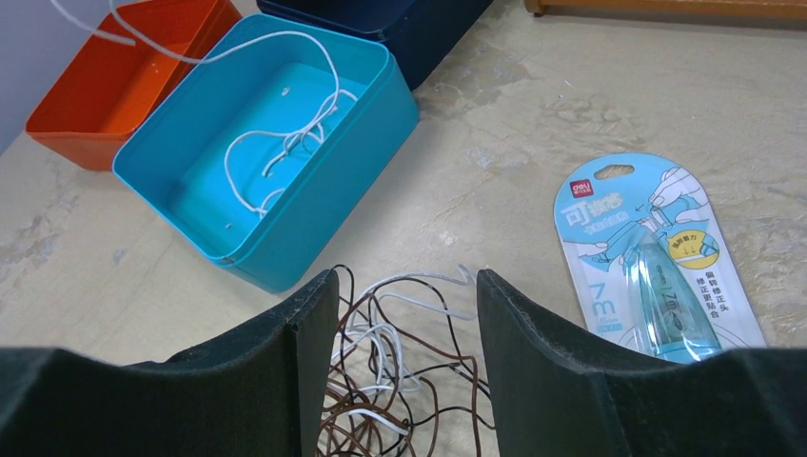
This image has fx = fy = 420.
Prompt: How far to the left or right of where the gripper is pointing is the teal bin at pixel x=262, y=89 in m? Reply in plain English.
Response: The TCP must translate sideways to align with the teal bin at pixel x=262, y=89, by 0.144 m left.

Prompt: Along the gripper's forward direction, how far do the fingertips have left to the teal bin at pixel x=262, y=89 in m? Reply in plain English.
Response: In the pointing direction, the distance still to close between the jaws and the teal bin at pixel x=262, y=89 is 0.279 m.

